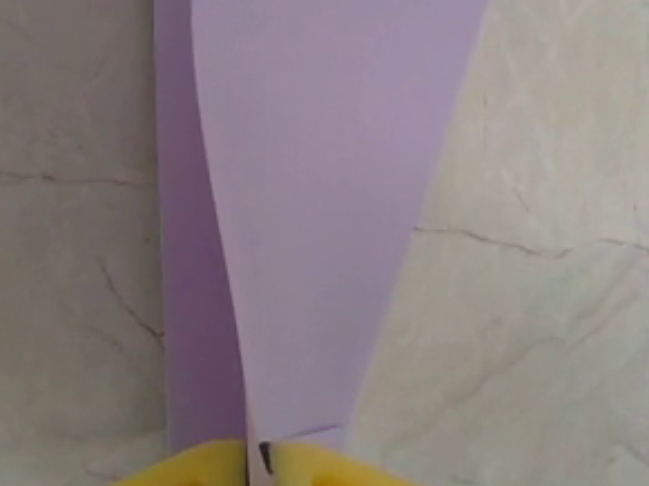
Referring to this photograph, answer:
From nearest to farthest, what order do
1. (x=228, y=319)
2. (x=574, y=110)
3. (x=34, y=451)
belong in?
(x=34, y=451) < (x=228, y=319) < (x=574, y=110)

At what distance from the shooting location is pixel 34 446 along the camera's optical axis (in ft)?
0.412

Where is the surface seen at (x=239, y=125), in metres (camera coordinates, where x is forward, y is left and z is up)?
(0.147, 0.014, 0.020)

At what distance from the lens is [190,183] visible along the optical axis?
0.137 meters

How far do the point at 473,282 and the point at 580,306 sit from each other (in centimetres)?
3.5

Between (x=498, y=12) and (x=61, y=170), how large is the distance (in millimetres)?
90

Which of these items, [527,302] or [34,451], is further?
[527,302]

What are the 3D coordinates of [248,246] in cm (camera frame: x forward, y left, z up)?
(15.1, 1.3, 0.0)

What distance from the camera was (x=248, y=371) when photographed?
0.152m

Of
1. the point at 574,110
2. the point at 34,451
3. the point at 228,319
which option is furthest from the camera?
the point at 574,110

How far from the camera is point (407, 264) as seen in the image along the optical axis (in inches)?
6.45

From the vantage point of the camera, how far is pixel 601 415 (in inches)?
8.23

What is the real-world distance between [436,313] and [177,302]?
55 millimetres

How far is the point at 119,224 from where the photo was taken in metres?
0.127

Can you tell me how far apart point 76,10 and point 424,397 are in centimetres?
9.9

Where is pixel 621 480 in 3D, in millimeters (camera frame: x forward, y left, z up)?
(219, -70, -56)

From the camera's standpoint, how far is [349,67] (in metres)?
0.155

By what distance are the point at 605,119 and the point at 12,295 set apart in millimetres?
130

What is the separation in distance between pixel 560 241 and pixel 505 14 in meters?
0.051

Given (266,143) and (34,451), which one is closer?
(34,451)

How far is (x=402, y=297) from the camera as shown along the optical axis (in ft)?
0.541

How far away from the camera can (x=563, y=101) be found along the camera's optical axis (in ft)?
0.597

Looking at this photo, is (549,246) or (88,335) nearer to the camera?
(88,335)
